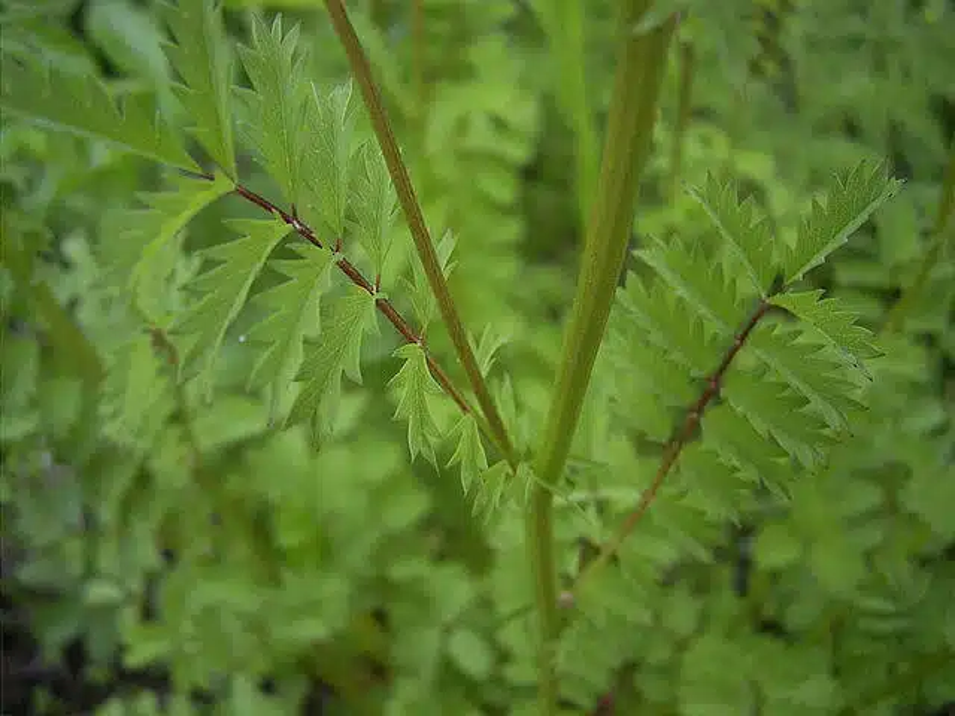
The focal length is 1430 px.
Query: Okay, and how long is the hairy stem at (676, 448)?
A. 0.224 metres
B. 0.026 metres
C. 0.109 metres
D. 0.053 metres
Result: D. 0.053 metres
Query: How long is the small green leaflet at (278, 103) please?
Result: 0.024 metres
